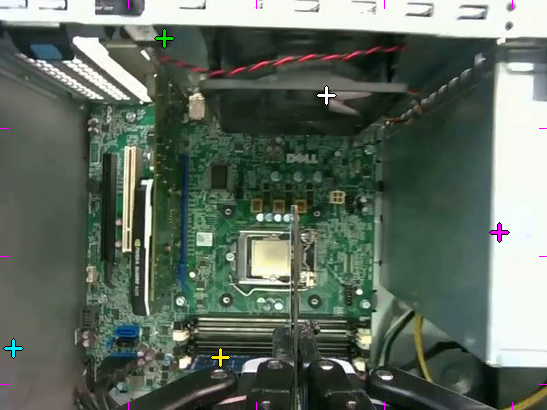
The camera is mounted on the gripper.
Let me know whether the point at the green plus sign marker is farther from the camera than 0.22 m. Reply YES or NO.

NO

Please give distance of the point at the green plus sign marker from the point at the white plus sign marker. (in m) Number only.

0.081

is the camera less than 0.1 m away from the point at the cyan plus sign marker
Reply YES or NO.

NO

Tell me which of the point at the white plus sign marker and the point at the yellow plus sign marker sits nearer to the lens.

point at the white plus sign marker

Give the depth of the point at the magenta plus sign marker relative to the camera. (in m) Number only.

0.148

